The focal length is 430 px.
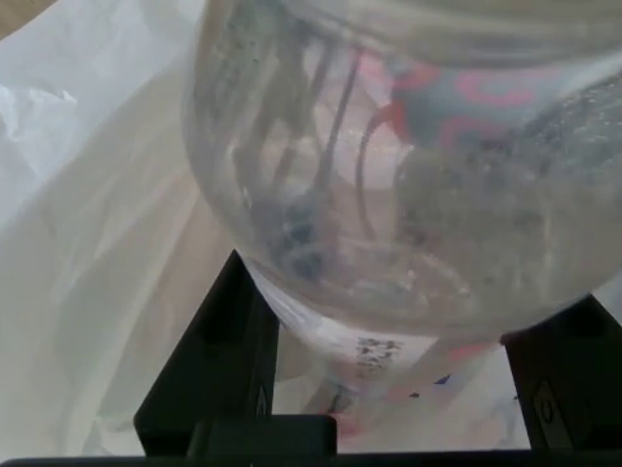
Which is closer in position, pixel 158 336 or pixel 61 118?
pixel 158 336

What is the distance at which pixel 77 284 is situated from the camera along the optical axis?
218 mm

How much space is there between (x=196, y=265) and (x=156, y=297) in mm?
24

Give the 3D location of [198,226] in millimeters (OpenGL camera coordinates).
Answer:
(-57, 4, -222)

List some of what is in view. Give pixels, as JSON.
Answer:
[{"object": "bottle", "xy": [451, 169]}]

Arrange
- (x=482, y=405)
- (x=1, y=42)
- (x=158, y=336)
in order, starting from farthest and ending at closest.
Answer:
(x=1, y=42) → (x=158, y=336) → (x=482, y=405)

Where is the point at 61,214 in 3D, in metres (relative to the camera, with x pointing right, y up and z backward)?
(-0.132, 0.010, -0.235)

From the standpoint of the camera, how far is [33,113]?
27.3cm

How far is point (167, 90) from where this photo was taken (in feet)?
0.88

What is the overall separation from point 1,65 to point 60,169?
13.1 centimetres

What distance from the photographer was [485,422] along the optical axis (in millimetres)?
141

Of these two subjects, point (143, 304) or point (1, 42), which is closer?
point (143, 304)

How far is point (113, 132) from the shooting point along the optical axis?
0.841ft

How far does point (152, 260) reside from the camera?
22.0 cm

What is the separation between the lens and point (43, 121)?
26.8 centimetres

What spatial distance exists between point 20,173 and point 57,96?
59mm

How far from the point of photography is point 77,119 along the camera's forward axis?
0.860 ft

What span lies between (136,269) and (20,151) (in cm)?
11.3
